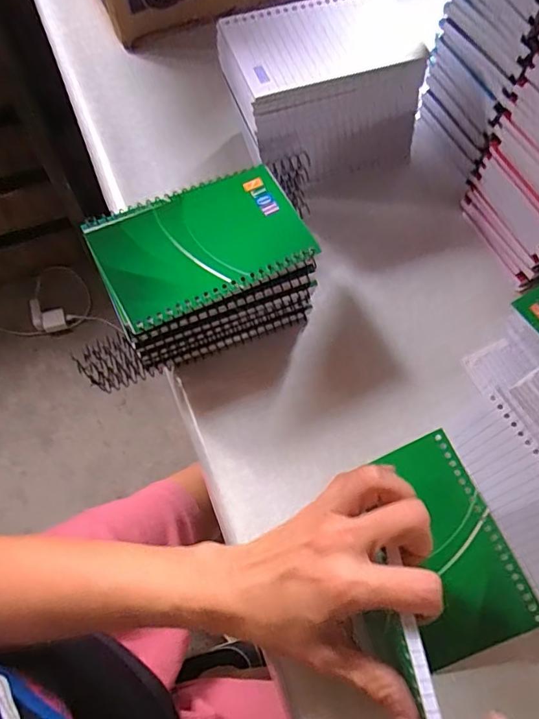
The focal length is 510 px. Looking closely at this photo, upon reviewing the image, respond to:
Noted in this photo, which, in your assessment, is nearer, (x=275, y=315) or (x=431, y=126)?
(x=275, y=315)

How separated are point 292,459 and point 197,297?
0.411 ft

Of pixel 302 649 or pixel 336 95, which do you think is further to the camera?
pixel 336 95

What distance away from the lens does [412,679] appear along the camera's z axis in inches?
8.90

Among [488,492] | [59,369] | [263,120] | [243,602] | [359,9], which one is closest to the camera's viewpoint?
[243,602]

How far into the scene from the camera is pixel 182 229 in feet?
1.140

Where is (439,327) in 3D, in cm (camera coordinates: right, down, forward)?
(13.1, -2.1, 39.9)

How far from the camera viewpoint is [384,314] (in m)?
0.402

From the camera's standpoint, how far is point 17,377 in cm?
122.8

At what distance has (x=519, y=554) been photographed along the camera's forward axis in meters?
0.301

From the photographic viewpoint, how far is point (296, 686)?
11.23 inches

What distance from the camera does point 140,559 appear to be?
0.283m

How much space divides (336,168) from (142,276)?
0.207 meters

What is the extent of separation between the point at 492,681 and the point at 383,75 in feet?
1.321

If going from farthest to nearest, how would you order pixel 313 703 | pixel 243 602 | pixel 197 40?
pixel 197 40 → pixel 313 703 → pixel 243 602

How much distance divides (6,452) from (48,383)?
0.184 meters

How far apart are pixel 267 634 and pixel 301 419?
0.501ft

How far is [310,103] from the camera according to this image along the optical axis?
37.6 centimetres

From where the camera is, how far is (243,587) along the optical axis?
0.836ft

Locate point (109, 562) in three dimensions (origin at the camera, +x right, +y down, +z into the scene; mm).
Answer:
(-91, 117, 282)

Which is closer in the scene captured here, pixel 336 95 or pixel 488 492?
pixel 488 492

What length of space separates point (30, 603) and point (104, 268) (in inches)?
7.90

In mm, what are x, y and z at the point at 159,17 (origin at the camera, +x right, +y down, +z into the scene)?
(-102, -310, 518)
